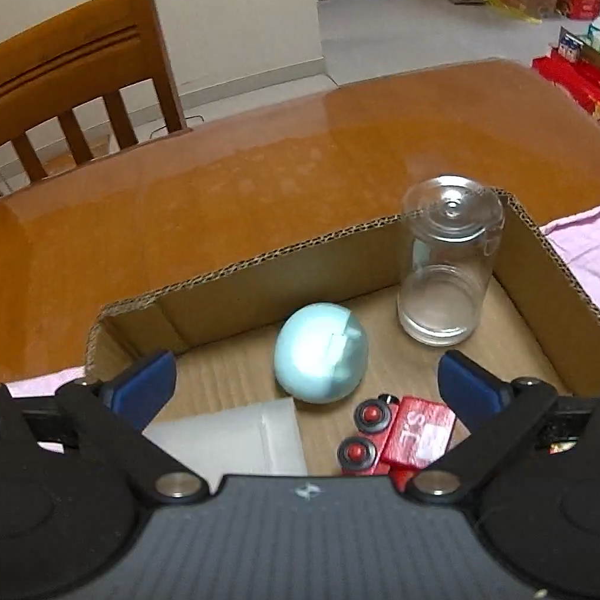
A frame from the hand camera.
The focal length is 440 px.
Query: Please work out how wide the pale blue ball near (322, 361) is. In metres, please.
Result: Something like 0.051 m.
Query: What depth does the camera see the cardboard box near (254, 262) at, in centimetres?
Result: Close to 23.0 cm.
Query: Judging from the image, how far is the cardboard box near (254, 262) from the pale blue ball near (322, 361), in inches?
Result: It's about 2.4 in.
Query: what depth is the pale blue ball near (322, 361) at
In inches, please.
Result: Close to 8.7 in.
